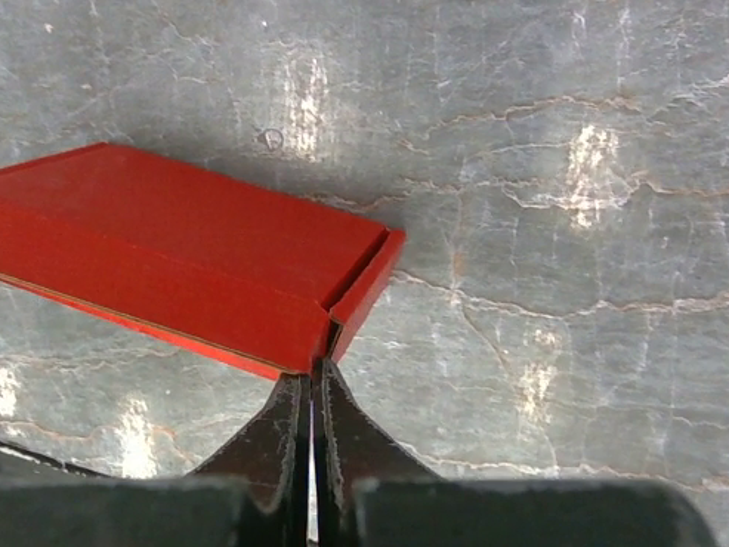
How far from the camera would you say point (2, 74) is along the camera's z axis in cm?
23.5

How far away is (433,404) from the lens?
0.23 m

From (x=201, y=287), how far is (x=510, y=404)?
0.14 meters

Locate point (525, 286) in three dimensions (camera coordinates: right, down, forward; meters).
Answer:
(0.057, 0.005, 0.210)

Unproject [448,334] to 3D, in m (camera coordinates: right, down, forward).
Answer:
(0.032, 0.024, 0.223)

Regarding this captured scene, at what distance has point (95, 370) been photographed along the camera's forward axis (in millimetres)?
273

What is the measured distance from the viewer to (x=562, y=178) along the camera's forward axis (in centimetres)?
19.6

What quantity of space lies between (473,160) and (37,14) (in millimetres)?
180

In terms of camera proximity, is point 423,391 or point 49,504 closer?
point 49,504

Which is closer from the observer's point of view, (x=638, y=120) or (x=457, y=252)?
(x=638, y=120)

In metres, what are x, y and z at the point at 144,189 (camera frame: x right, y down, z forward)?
(-0.074, -0.028, 0.191)

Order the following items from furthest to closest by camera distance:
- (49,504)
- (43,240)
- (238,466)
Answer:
(43,240)
(238,466)
(49,504)

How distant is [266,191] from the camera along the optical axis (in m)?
0.21

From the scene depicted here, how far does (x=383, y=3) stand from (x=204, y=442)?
0.667ft

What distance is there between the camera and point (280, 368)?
13.2 cm

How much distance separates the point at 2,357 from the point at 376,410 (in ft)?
0.66

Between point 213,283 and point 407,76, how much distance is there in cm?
10.0

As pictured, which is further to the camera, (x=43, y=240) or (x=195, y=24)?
(x=195, y=24)

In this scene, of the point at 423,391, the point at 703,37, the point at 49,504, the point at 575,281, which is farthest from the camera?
the point at 423,391

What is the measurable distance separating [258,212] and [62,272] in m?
0.07

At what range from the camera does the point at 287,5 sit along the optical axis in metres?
0.20

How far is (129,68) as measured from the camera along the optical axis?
22.1 cm

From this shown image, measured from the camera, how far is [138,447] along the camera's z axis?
0.924 feet
